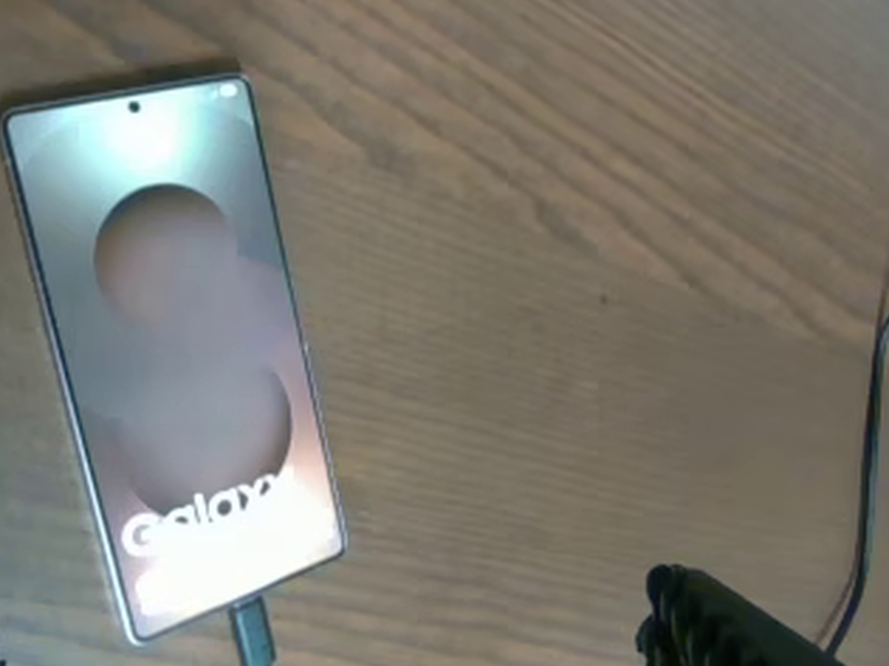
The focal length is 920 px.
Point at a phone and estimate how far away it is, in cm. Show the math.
Location: (136, 165)
Opposite edges: (121, 95), (240, 598)
Size in pixels = √((240 − 121)² + (598 − 95)²) = 517 px
Actual size ≈ 15.9 cm
Depth = focal length × actual size ÷ size in pixels = 920 × 15.9 ÷ 517 = 28.3 cm
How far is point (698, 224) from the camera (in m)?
0.411
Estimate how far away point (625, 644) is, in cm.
39.6
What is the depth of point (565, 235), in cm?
37.0
